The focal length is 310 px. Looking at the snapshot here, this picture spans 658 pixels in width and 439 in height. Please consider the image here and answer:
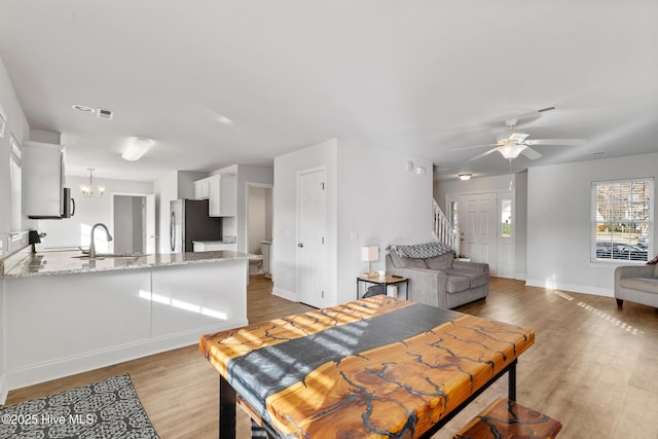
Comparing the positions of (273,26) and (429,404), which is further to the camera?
(273,26)

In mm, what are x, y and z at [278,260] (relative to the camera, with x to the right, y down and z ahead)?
(-881, 712, 5441)

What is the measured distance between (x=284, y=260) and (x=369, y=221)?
162 cm

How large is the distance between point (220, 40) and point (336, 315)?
1.81m

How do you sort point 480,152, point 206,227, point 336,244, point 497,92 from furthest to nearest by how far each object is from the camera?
point 206,227 > point 480,152 > point 336,244 > point 497,92

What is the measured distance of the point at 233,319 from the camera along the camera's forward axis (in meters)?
3.60

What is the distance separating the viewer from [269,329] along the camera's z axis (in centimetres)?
141

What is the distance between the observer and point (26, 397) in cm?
227

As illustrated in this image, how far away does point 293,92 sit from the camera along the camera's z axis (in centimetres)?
274

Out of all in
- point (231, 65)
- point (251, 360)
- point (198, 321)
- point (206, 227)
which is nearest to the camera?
point (251, 360)

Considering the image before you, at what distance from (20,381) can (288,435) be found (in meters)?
2.87

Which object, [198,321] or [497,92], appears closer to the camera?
[497,92]

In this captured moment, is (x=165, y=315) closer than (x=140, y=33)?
No

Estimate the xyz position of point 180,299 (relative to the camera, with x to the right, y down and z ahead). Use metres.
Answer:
(-1.52, 0.82, 3.21)

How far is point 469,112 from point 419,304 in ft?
7.55

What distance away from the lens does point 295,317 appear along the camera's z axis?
157cm

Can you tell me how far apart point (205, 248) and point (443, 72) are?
17.7 feet

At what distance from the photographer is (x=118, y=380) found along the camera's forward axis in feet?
8.17

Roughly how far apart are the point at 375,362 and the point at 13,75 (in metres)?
3.33

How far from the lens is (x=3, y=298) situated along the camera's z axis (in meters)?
2.32

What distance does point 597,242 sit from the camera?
564 centimetres

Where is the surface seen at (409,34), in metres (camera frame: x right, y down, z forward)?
(0.49, -1.12, 1.90)

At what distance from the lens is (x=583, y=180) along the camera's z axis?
5676mm
